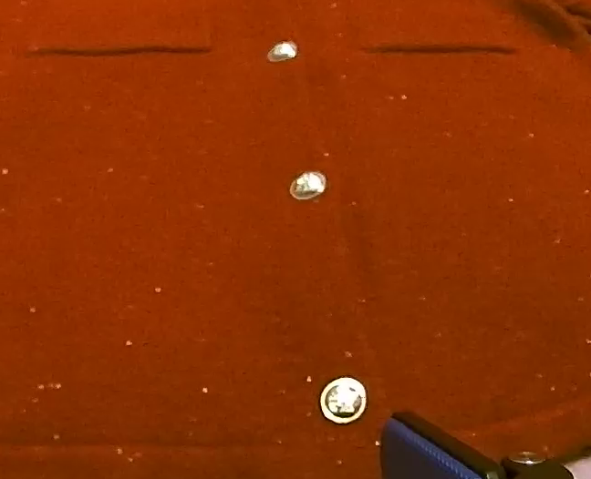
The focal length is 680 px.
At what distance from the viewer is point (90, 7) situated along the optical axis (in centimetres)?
41.3

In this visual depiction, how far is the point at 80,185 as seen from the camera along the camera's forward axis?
0.318 m

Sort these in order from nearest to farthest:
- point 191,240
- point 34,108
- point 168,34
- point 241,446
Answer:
point 241,446
point 191,240
point 34,108
point 168,34

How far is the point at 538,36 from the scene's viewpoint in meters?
0.441

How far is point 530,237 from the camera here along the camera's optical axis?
0.329m

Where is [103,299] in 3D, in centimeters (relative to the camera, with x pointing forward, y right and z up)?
(28.1, -8.1, -2.5)

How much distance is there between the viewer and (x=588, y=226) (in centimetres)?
33.7

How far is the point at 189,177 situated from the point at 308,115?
0.078 m

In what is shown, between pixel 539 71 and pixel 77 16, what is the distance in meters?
0.299

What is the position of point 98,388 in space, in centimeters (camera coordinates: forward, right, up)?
(25.8, -7.7, -5.9)

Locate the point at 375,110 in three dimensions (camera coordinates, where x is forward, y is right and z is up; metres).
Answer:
(0.375, 0.046, 0.071)

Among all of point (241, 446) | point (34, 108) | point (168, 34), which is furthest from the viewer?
point (168, 34)

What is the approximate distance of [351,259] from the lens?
30.5cm

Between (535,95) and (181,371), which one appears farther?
(535,95)

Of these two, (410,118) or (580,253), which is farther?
(410,118)

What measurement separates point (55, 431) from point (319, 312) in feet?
0.387

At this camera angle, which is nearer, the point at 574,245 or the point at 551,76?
the point at 574,245

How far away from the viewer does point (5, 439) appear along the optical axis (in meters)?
0.242

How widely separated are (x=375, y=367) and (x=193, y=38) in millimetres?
233

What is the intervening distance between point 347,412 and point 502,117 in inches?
8.24

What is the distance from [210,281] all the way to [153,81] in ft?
0.456

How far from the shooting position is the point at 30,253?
0.954 ft

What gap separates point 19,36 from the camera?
38.1 centimetres
